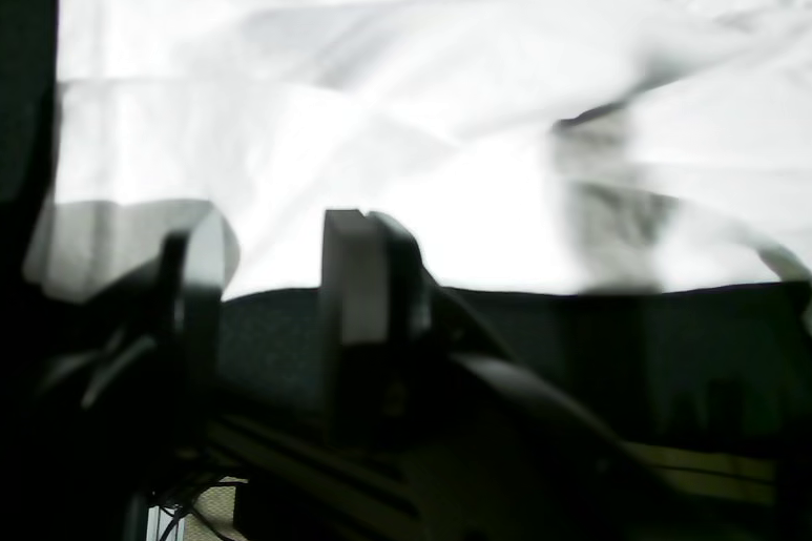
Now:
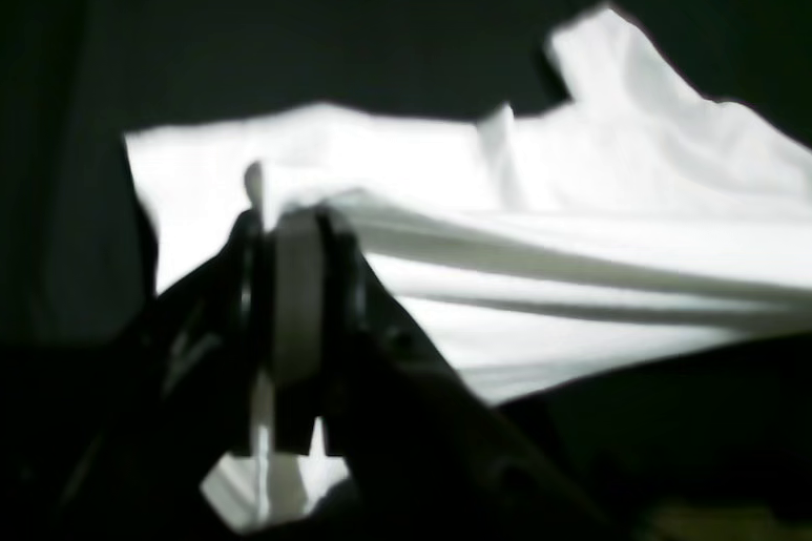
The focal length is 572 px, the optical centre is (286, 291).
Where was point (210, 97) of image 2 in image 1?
out of view
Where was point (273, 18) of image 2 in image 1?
out of view
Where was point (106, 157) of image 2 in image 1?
out of view
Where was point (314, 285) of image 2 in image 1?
moved
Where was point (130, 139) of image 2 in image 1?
out of view
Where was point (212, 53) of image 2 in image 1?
out of view
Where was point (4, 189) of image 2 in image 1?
out of view
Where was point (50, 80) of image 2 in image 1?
out of view
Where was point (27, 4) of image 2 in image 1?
out of view
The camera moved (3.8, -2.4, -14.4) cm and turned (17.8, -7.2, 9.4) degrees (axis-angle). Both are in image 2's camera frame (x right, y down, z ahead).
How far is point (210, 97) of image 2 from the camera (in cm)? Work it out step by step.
Same point in image 1: out of view, so can't triangulate
Depth by eye ≈ 39.5 cm
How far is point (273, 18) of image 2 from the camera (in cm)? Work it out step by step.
Same point in image 1: out of view, so can't triangulate
Depth by eye ≈ 44.5 cm
